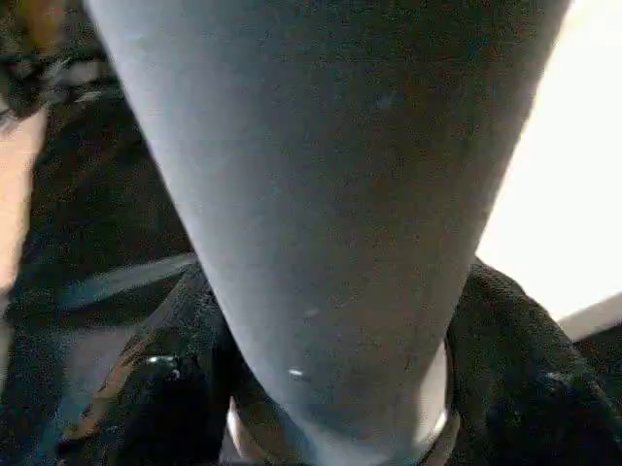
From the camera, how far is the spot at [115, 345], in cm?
14.7 cm
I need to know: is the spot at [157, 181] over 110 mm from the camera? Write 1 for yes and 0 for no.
1
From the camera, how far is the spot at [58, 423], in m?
0.131 m
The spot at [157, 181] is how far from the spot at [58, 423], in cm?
12.1 cm
